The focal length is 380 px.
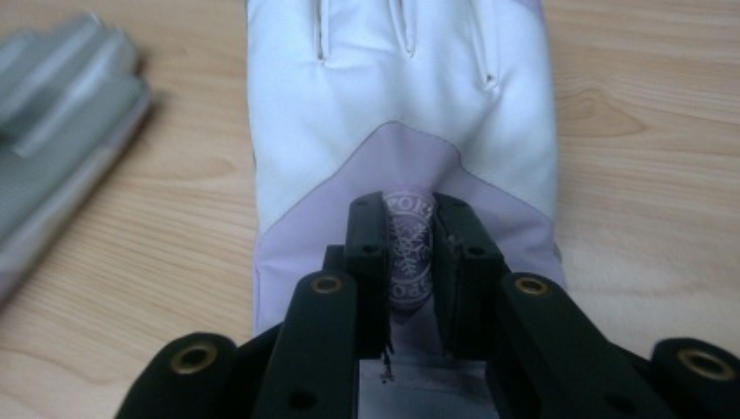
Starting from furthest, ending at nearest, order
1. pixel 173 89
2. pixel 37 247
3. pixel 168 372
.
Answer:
pixel 173 89
pixel 37 247
pixel 168 372

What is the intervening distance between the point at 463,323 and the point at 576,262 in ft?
0.251

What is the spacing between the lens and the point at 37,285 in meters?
0.159

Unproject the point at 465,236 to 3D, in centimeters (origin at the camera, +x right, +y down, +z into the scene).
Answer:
(2.1, 0.6, 8.2)

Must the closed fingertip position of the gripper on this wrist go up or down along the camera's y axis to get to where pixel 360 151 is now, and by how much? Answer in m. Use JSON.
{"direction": "up", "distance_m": 0.025}

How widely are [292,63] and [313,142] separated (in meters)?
0.026

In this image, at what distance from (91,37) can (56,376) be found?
0.548 feet

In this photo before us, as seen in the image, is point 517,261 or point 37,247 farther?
point 37,247

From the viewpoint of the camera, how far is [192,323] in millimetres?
142

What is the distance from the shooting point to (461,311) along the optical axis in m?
0.077

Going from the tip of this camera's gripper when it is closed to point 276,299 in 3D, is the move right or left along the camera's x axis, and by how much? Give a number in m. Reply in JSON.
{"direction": "left", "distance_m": 0.038}

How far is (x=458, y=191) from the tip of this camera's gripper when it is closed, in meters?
0.025

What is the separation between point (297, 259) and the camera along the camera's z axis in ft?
0.377

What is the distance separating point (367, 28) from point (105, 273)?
143 mm

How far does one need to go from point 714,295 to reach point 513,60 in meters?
0.100

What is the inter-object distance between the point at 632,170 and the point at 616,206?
1.8 cm

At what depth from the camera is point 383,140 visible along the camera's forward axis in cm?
10.3

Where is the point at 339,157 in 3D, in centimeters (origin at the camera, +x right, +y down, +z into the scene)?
(-0.8, -1.5, 11.0)

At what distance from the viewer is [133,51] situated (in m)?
0.201

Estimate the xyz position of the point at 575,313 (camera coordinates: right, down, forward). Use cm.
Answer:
(3.5, 1.7, 6.3)

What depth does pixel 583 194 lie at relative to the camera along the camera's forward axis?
143 millimetres

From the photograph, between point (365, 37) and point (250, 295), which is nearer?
point (365, 37)

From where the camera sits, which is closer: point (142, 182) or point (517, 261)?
point (517, 261)

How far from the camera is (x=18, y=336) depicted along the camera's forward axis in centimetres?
15.0

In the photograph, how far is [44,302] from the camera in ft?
0.509

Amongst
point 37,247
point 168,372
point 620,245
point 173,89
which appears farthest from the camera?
point 173,89

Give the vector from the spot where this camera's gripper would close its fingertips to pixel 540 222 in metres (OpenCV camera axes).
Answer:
(0.044, -0.004, 0.004)
